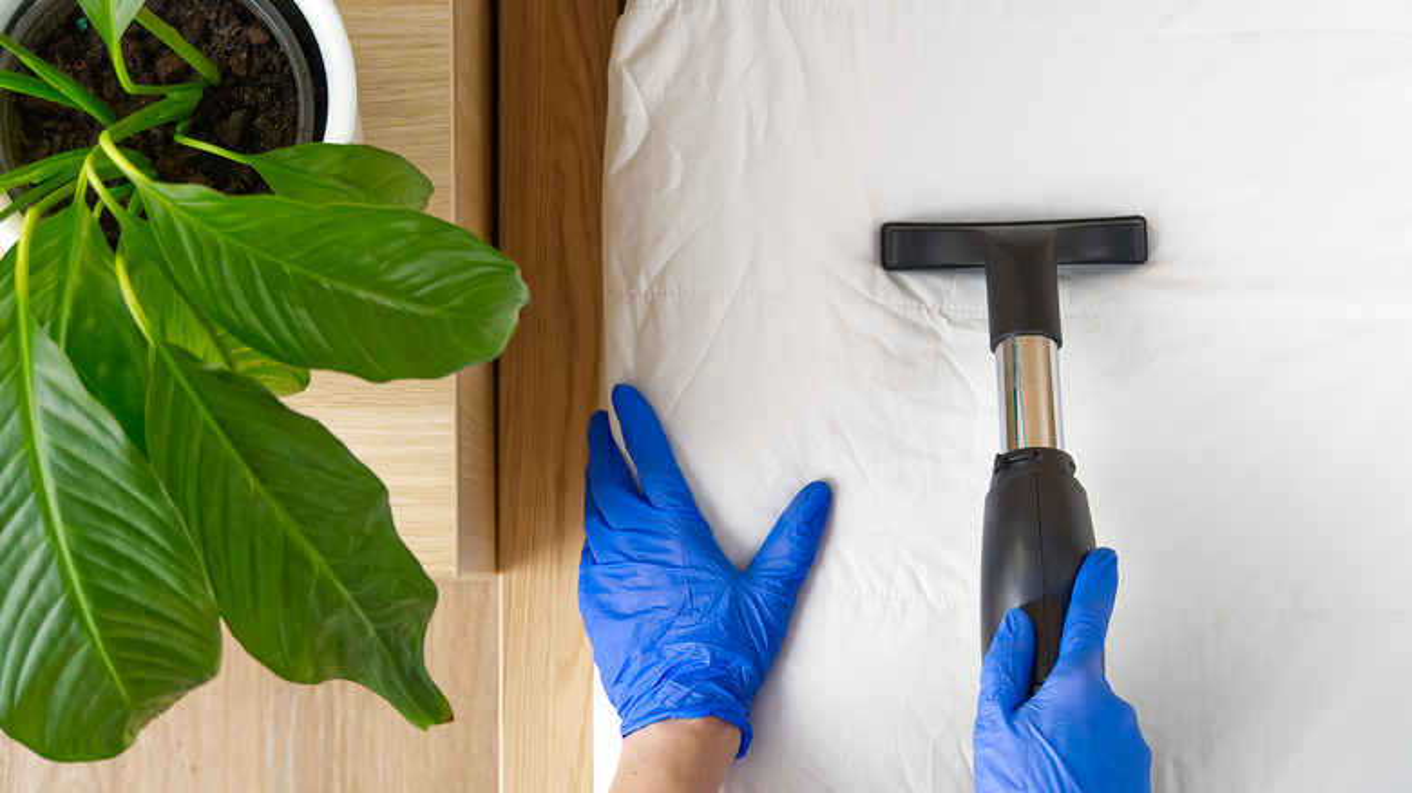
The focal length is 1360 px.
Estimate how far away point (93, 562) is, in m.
0.52
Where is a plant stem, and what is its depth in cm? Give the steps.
Location: (24, 263)
Endpoints: (19, 312), (29, 212)
Apparent span = sqrt((29 - 19)^2 + (312 - 212)^2) = 100 px
Real span ≈ 4.2 cm
Depth = focal length * real span / apparent span = 1360 * 4.2 / 100 = 57.1 cm
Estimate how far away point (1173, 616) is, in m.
0.85
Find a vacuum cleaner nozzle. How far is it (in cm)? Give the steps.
Location: (1030, 406)
Endpoints: (1016, 225), (1041, 685)
Apparent span = sqrt((1041 - 1016)^2 + (685 - 225)^2) = 461 px
Real span ≈ 27.4 cm
Depth = focal length * real span / apparent span = 1360 * 27.4 / 461 = 80.8 cm
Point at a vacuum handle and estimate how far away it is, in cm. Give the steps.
Location: (1032, 547)
Endpoints: (1030, 694), (1038, 449)
Apparent span = sqrt((1038 - 1030)^2 + (694 - 449)^2) = 245 px
Real span ≈ 14.0 cm
Depth = focal length * real span / apparent span = 1360 * 14.0 / 245 = 77.7 cm
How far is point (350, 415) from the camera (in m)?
0.77
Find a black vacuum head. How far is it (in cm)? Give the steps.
Location: (1016, 261)
Endpoints: (882, 261), (1146, 259)
Apparent span = sqrt((1146 - 882)^2 + (261 - 259)^2) = 264 px
Real span ≈ 16.6 cm
Depth = focal length * real span / apparent span = 1360 * 16.6 / 264 = 85.5 cm
